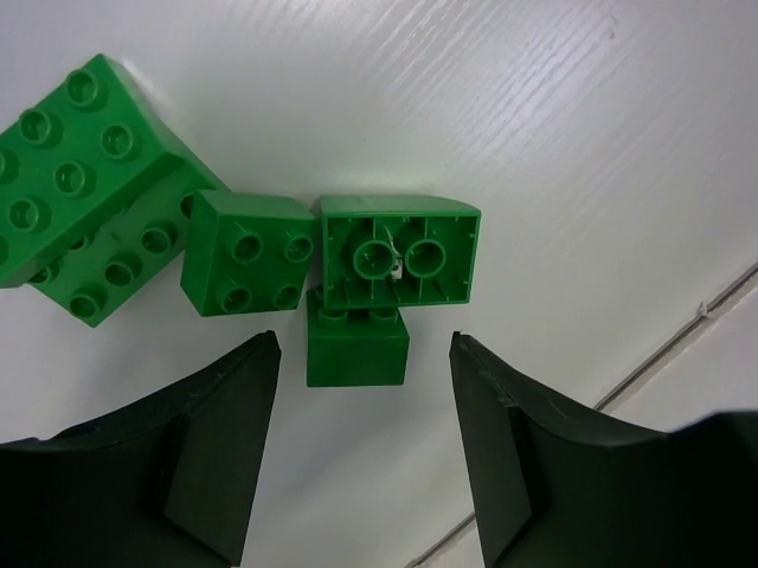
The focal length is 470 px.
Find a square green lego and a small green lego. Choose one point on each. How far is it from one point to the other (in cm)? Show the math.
Square green lego: at (248, 269), depth: about 12.8 cm
Small green lego: at (357, 346), depth: about 14.0 cm
Offset in the image plane: about 3.7 cm
Depth offset = 14.0 - 12.8 = 1.2 cm
Total distance = sqrt(offset in the image plane^2 + depth offset^2) = sqrt(3.7^2 + 1.2^2) = 3.9 cm
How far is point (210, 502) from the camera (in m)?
0.093
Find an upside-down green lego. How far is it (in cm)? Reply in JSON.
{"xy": [399, 252], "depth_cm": 14.1}
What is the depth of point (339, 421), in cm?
19.3
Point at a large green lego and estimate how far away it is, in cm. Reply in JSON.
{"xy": [83, 165], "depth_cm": 11.6}
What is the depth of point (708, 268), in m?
0.191
